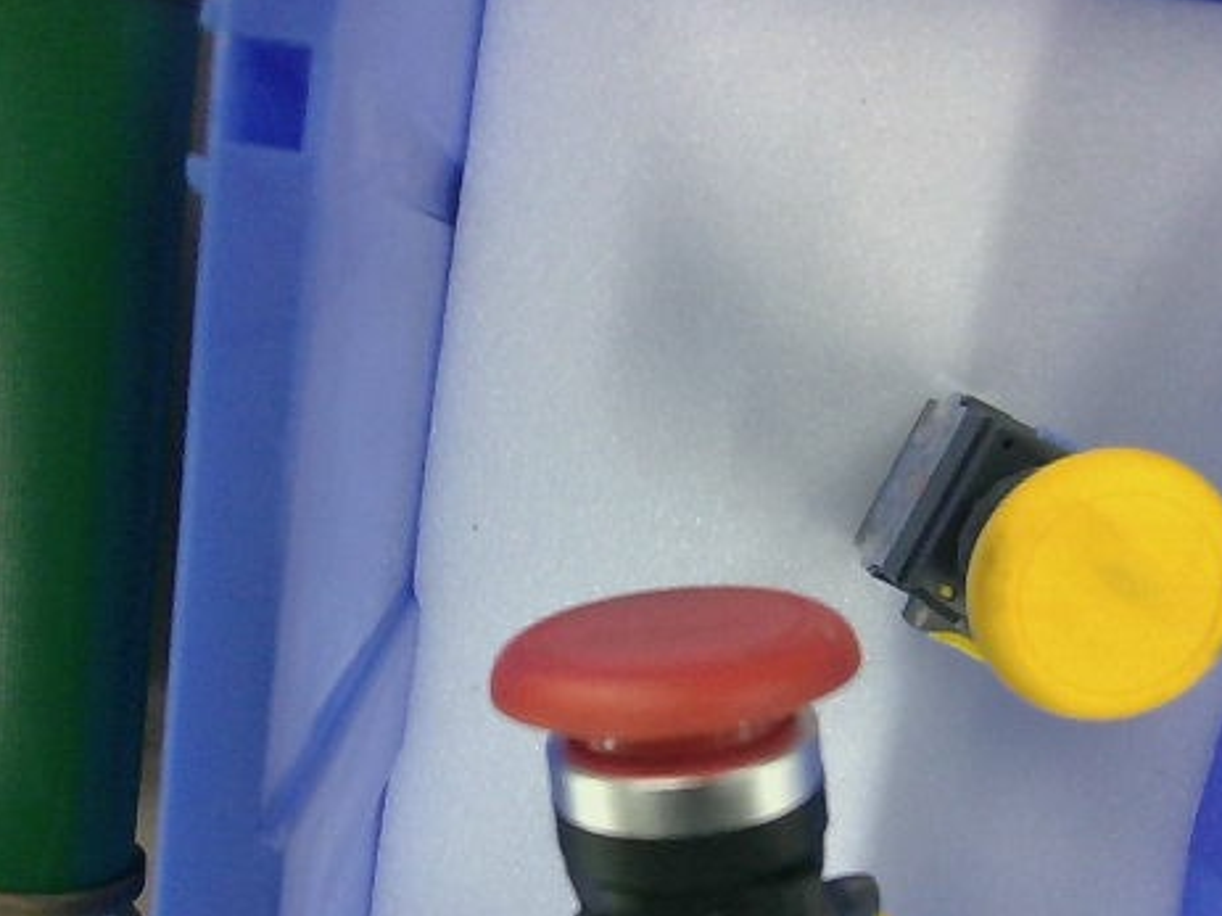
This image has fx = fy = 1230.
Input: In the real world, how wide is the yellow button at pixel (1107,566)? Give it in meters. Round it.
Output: Around 0.04 m.
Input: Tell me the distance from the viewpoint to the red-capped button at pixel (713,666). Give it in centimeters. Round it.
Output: Around 13 cm.
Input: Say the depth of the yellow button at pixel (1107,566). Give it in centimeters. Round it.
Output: Around 17 cm.
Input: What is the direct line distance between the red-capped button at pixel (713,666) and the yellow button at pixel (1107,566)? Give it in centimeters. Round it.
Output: Around 7 cm.
